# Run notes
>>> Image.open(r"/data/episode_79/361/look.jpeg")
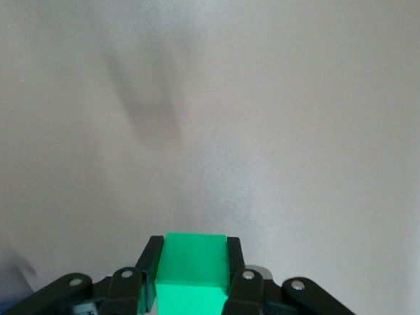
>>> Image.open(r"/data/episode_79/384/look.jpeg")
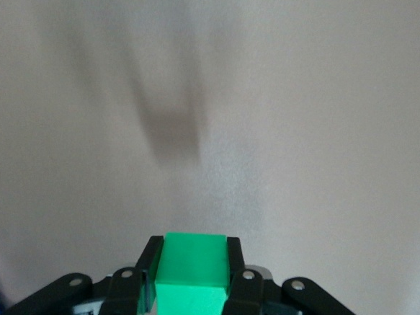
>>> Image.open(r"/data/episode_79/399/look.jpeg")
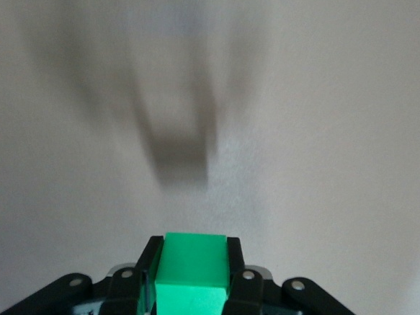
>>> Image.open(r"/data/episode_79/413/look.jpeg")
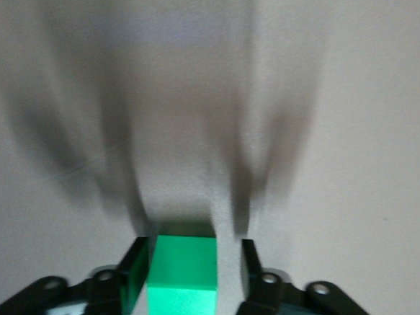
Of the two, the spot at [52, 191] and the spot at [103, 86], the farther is the spot at [52, 191].
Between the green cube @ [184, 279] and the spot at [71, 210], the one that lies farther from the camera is the spot at [71, 210].
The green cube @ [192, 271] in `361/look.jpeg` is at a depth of 13 cm.
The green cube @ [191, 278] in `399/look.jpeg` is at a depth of 13 cm.
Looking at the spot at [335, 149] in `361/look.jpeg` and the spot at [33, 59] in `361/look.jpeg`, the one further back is the spot at [335, 149] in `361/look.jpeg`.
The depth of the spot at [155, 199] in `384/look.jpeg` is 24 cm.
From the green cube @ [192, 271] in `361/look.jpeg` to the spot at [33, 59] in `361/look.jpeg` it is 20 cm.
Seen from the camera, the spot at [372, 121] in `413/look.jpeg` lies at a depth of 14 cm.
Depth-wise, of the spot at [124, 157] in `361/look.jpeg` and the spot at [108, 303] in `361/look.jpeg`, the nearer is the spot at [108, 303] in `361/look.jpeg`.
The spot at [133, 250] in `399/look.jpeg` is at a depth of 25 cm.
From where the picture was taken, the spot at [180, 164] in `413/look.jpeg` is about 15 cm away.
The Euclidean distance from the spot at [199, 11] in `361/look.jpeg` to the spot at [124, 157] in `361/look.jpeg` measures 13 cm.
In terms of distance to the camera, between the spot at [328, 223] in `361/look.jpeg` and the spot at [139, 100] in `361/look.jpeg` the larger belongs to the spot at [328, 223] in `361/look.jpeg`.
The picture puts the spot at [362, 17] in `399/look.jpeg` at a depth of 17 cm.
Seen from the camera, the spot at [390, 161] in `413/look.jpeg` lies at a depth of 14 cm.
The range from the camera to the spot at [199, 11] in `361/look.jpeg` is 21 cm.
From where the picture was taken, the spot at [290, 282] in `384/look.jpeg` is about 11 cm away.
